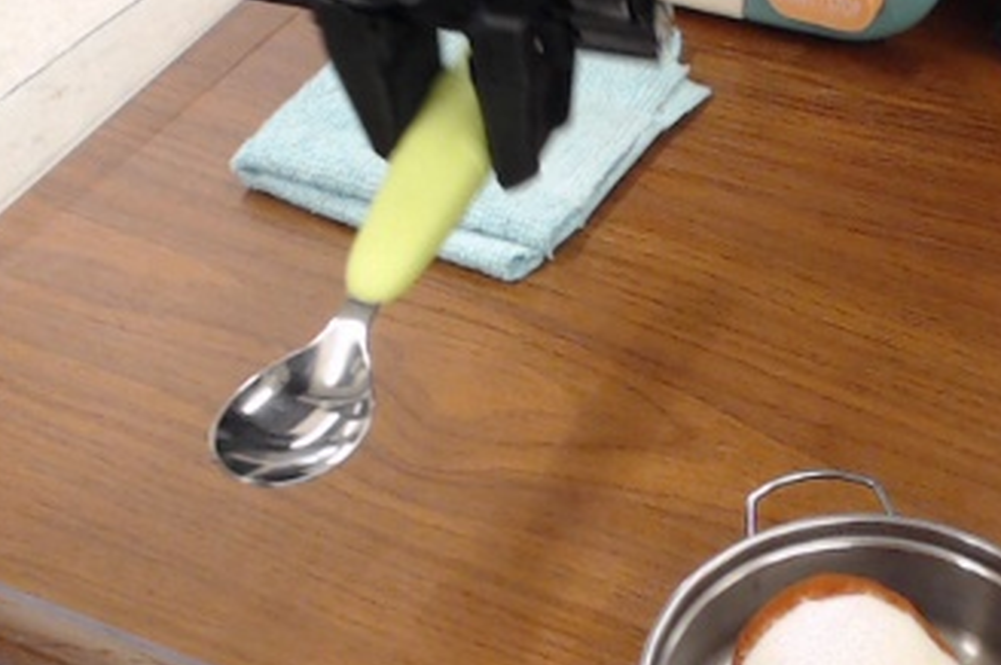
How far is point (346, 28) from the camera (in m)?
0.410
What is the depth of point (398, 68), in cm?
42.6
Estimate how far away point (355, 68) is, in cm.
41.9
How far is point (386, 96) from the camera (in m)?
0.424
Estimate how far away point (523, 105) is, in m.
0.412
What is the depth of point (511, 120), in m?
0.418
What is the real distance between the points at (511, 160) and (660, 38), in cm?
5.0
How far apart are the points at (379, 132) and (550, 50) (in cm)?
5.4
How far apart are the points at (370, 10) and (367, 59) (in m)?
0.013
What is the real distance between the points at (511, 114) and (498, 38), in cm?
2.2
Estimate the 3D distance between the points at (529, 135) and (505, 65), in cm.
2.1
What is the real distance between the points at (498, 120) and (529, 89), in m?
0.015
